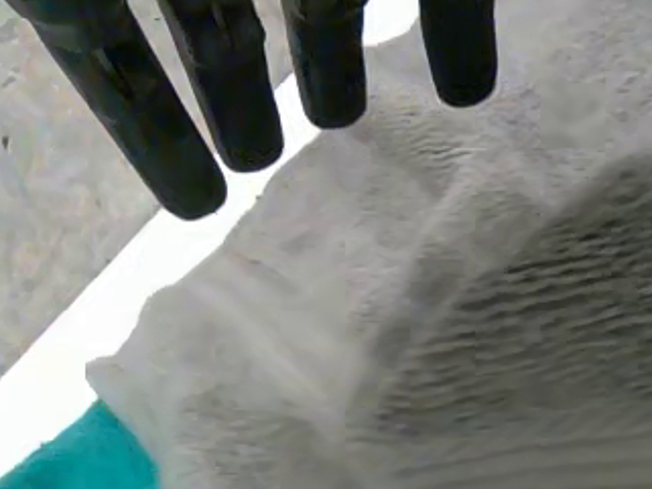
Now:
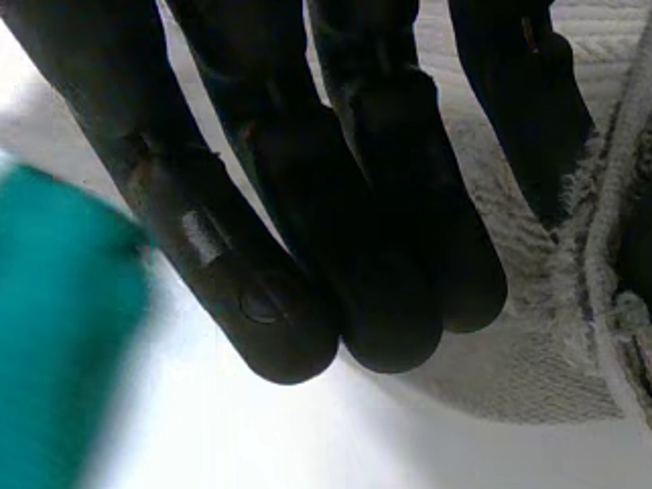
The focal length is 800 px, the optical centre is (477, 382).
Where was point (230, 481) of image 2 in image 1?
out of view
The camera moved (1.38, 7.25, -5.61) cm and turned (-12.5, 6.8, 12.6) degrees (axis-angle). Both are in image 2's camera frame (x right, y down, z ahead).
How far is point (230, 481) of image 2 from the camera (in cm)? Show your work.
Match in image 1: out of view, so can't triangulate
Depth by eye ≈ 23.5 cm
